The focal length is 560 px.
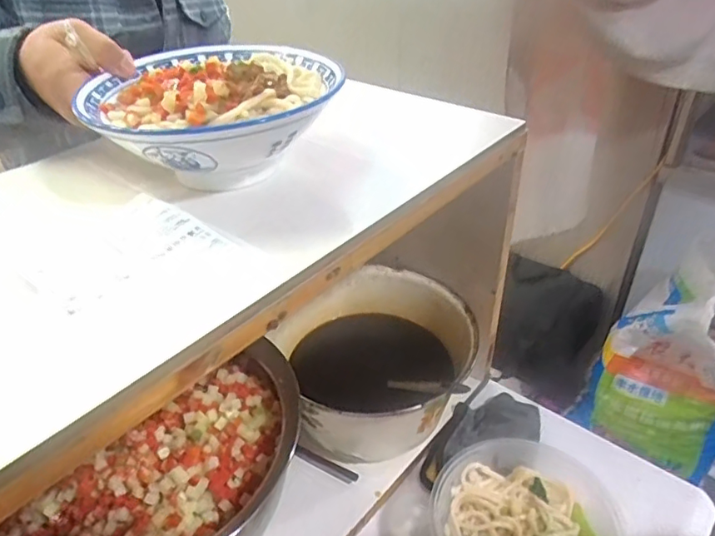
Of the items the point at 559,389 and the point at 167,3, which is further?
the point at 559,389

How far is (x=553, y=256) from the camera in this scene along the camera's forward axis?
1.713 meters

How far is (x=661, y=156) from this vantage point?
137.1 centimetres

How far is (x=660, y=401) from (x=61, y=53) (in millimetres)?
1457

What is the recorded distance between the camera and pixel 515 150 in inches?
20.79

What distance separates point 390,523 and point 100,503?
285mm

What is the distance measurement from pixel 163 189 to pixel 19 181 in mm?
134

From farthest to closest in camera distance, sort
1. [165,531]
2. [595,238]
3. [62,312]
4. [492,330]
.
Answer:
[595,238] → [492,330] → [165,531] → [62,312]

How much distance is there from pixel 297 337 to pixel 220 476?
21.5 centimetres

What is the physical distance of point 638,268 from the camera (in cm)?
153.7

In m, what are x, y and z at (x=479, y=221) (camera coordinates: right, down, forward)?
(0.124, -0.047, 0.569)

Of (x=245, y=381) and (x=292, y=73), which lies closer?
(x=292, y=73)

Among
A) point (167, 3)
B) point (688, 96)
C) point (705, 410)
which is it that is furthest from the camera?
point (705, 410)

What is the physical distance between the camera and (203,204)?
413 mm

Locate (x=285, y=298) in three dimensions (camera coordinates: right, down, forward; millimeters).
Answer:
(-44, 19, 344)

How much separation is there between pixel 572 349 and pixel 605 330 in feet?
0.362

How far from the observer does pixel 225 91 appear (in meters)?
0.398

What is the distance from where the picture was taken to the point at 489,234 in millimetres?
579

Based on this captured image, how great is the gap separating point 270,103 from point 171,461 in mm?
320

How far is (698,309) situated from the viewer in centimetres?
121.7

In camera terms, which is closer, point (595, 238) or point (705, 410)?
point (705, 410)

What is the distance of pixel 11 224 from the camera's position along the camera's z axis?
411 mm

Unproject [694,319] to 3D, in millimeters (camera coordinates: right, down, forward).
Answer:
(734, 111, 1218)
